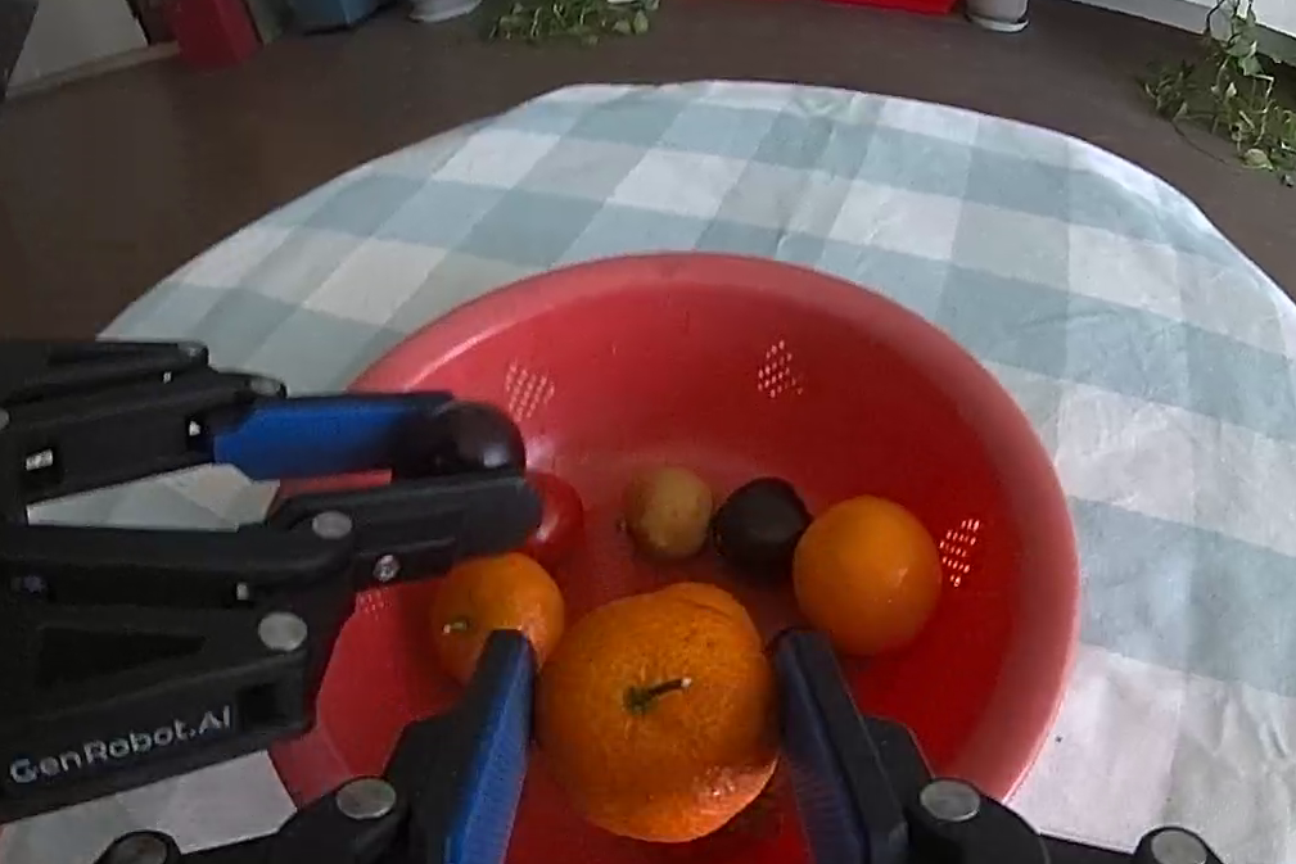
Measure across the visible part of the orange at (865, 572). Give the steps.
Actual span ≈ 3.8 cm
Endpoints: (815, 520), (920, 629)
Span in the image = √((920 − 815)² + (629 − 520)²) = 151 px
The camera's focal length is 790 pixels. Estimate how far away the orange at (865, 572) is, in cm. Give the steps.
Distance = focal length × actual span / span in the image = 790 × 3.8 / 151 = 19.9 cm
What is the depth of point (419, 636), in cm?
20.7
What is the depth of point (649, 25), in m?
1.730
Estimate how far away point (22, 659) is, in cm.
7.5
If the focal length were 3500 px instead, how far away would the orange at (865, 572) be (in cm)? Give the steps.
Distance = focal length × actual span / span in the image = 3500 × 3.8 / 151 = 88.1 cm
